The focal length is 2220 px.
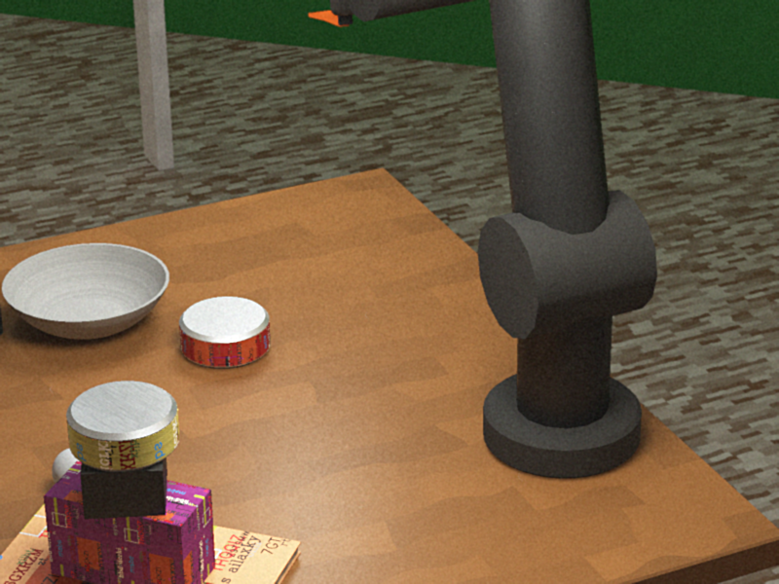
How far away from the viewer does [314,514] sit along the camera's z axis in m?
1.86

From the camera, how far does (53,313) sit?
2.17 meters

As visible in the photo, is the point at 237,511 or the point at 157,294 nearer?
the point at 237,511

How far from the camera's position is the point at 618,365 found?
3.94m

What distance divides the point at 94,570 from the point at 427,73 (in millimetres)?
3458

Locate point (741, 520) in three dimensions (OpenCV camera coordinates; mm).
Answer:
(293, 190, 1846)

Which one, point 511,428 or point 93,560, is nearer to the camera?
point 93,560

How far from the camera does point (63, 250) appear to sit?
7.230ft

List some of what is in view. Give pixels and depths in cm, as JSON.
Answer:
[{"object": "box", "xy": [130, 538], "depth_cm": 172.3}, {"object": "bowl", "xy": [86, 289], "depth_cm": 220.0}]

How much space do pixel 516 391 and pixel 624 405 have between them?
9.5cm

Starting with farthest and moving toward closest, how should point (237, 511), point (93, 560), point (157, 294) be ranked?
point (157, 294) → point (237, 511) → point (93, 560)

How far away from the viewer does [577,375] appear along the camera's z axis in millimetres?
1887

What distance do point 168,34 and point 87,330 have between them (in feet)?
10.96

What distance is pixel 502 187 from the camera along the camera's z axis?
4.58 metres

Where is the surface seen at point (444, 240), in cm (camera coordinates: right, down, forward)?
(5.7, -5.3, 230.2)

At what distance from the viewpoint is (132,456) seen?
5.504 ft

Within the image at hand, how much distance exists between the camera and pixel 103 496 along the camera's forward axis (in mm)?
1698

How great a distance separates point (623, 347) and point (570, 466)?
211.4cm
